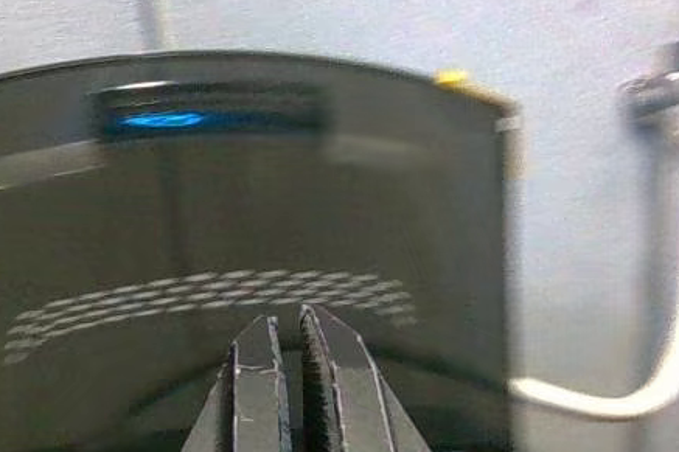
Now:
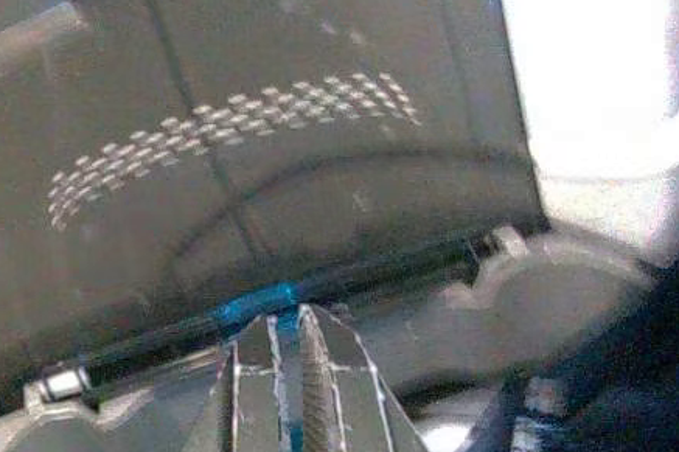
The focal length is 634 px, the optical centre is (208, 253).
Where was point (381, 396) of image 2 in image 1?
on the gripper
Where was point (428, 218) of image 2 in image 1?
hidden
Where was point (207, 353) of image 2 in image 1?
out of view
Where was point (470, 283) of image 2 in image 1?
out of view
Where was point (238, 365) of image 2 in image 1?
on the gripper
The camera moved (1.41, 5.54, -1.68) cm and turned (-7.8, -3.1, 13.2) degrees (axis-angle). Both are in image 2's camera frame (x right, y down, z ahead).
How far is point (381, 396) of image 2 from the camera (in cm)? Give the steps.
Same point in image 1: it moves with the camera, so can't triangulate
Estimated depth ≈ 8.3 cm
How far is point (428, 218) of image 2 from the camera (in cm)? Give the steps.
Same point in image 1: hidden, so can't triangulate
Estimated depth ≈ 47.8 cm
